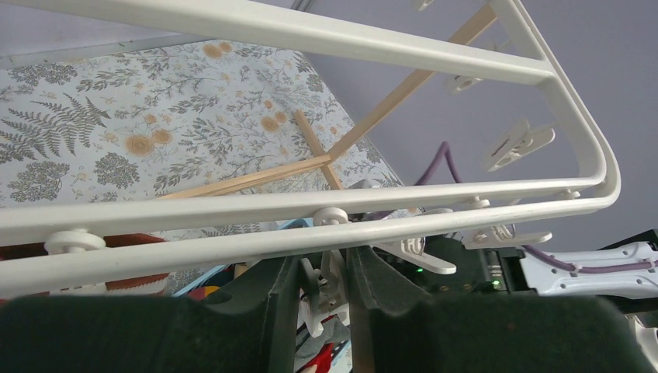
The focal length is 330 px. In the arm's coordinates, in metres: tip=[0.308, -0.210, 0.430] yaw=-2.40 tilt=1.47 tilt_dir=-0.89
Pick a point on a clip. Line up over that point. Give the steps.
Clip: at (333, 289)
Where the gripper would land: (325, 232)
Error right in the picture ≈ -0.001 m
Error up in the picture ≈ -0.028 m
Picture right, in the arm's axes = (cos(yaw), sin(yaw)) = (cos(-2.40), sin(-2.40)) = (-0.737, -0.675)
Picture up, in the arm's axes = (-sin(yaw), cos(yaw)) = (0.675, -0.737)
Move = error right × picture right + error up × picture up = -0.001 × (-0.737, -0.675) + (-0.028) × (0.675, -0.737) = (-0.018, 0.021) m
Goal = tip + move = (0.308, -0.210) + (-0.018, 0.021) = (0.290, -0.189) m
Length of the move = √((-0.018)² + 0.021²) = 0.028 m
Already lined up (within 0.02 m)? 0.028 ≥ 0.02, so no
